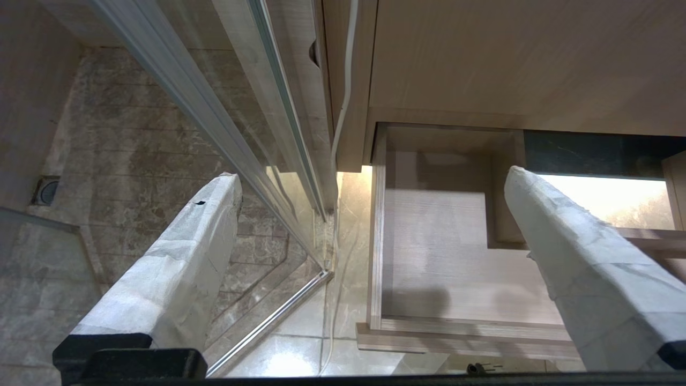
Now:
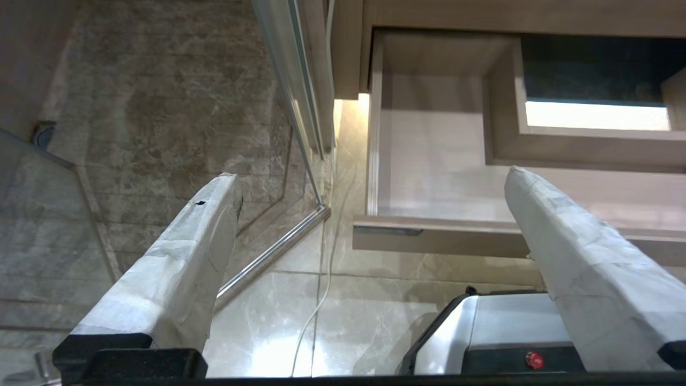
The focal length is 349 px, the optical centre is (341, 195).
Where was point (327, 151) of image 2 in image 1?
[329, 213]
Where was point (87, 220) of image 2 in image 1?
[90, 281]
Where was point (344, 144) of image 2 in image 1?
[346, 202]
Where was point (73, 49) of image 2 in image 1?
[76, 101]
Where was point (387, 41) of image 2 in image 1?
[390, 131]
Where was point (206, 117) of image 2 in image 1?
[209, 174]
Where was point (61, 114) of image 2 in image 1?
[65, 169]
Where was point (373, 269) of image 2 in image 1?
hidden
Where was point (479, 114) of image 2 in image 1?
[481, 195]
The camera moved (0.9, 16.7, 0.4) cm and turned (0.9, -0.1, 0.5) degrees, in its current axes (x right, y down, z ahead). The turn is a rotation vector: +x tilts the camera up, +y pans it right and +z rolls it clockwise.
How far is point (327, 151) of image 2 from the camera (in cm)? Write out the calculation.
Same point in image 1: (329, 213)
Lens distortion: small
With the camera's turn undone = (329, 213) rotated by (-0.9, 0.1, -0.5) degrees = (330, 219)
Disparity in y = 219 - 151 = 68 px
Pixels from centre = 219 - 195 = 24 px
Depth = (focal length * move down - pixels from centre * move ahead) / disparity = (349 * 16.7 - 24 * 0.4) / 68 = (5828.3 - 9.6) / 68 = 5818.7 / 68 = 85.6 cm
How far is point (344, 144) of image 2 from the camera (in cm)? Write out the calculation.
Same point in image 1: (346, 202)
Lens distortion: small
With the camera's turn undone = (346, 202) rotated by (-0.9, 0.1, -0.5) degrees = (347, 207)
Disparity in y = 207 - 144 = 63 px
Pixels from centre = 207 - 195 = 12 px
Depth = (focal length * move down - pixels from centre * move ahead) / disparity = (349 * 16.7 - 12 * 0.4) / 63 = (5828.3 - 4.8) / 63 = 5823.5 / 63 = 92.4 cm
